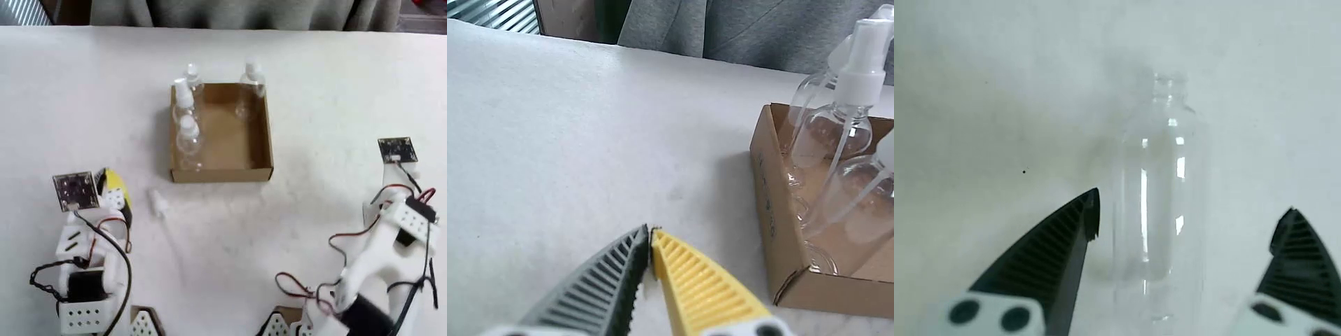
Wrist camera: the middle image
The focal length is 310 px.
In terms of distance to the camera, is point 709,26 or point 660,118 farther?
point 709,26

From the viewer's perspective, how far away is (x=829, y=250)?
0.229 metres

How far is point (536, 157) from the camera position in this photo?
272 mm

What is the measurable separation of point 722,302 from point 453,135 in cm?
28.9

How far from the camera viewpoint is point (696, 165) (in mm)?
284

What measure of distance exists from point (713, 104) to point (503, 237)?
0.798 ft

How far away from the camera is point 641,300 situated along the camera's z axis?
0.642 feet

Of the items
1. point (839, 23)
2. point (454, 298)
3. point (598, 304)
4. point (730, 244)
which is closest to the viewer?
point (598, 304)

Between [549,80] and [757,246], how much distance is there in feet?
0.923

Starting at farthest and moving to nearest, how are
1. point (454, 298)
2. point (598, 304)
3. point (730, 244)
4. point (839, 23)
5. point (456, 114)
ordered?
point (839, 23) → point (456, 114) → point (730, 244) → point (454, 298) → point (598, 304)

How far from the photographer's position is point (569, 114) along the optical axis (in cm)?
31.7

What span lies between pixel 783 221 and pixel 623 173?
135mm

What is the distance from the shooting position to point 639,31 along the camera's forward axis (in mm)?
440

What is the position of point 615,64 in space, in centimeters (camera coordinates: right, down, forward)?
(-7.0, -12.9, 39.3)

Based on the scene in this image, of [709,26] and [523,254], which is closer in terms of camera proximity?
[523,254]

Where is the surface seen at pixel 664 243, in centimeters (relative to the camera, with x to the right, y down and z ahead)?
(-0.3, 2.9, 12.1)

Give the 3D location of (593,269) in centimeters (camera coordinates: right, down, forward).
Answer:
(-2.4, 3.1, 9.7)

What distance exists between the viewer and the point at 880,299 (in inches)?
7.13

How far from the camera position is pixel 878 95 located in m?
0.170

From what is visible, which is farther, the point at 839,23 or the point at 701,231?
the point at 839,23

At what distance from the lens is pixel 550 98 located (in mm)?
331

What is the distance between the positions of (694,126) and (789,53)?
7.81 inches

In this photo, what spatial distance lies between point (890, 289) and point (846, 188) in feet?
0.197
